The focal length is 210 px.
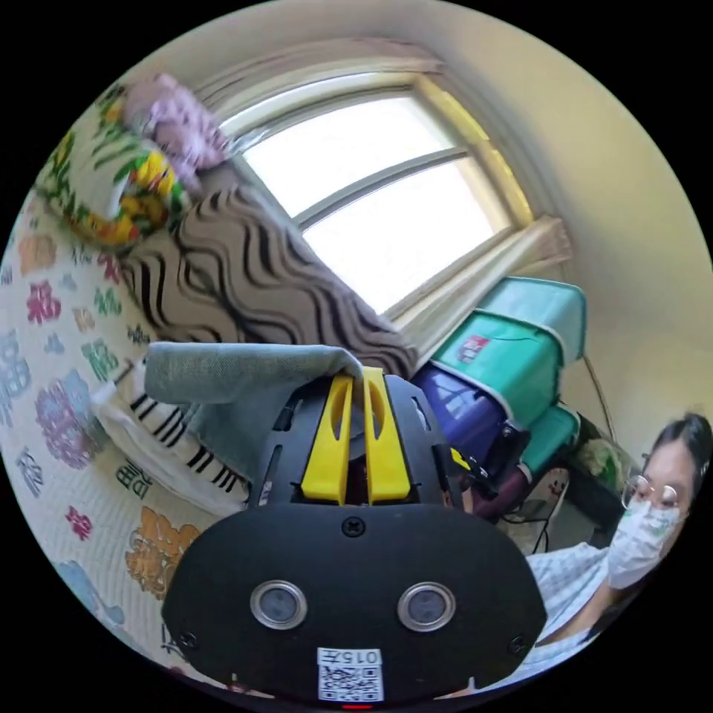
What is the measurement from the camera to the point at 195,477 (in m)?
0.263

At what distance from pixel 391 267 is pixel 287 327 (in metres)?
0.814

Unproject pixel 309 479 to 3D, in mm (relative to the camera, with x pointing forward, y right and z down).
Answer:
(64, -17, 39)

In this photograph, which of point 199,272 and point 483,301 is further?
point 483,301

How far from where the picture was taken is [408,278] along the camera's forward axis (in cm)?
117.3

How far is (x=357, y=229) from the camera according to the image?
1.048 m

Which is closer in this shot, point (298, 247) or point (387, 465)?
point (387, 465)

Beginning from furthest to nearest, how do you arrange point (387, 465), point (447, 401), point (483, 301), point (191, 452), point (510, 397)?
point (483, 301) → point (447, 401) → point (510, 397) → point (191, 452) → point (387, 465)

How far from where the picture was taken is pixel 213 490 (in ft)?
0.927

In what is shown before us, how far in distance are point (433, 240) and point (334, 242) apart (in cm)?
60.7

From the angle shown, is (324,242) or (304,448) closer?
(304,448)

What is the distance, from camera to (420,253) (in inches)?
44.61

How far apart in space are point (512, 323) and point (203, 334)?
3.467 feet

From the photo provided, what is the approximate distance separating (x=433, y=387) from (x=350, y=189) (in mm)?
1120

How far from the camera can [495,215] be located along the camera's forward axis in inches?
43.25

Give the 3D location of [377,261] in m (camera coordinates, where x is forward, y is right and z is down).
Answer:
(1.121, 0.105, -0.597)

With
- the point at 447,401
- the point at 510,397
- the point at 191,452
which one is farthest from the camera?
the point at 447,401

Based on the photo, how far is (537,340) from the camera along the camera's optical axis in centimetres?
52.4

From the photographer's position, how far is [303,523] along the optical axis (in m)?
0.046

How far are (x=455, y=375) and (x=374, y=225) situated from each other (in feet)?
3.128

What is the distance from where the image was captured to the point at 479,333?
74.1 centimetres

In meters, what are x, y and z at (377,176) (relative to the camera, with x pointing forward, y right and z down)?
(0.911, 0.104, -1.085)

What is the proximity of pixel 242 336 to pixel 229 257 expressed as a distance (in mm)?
255
